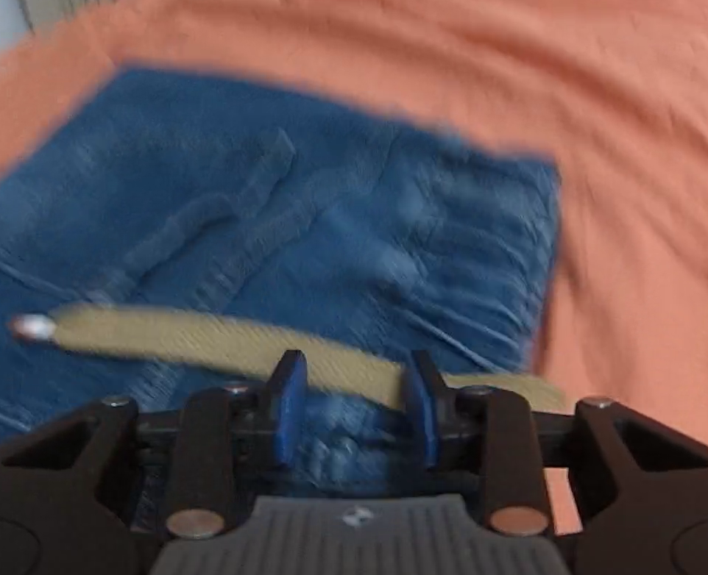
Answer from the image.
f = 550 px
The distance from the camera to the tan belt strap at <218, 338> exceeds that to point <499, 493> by 12.0 cm.
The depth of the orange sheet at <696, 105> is 29.7 cm.
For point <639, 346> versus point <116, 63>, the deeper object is point <116, 63>.
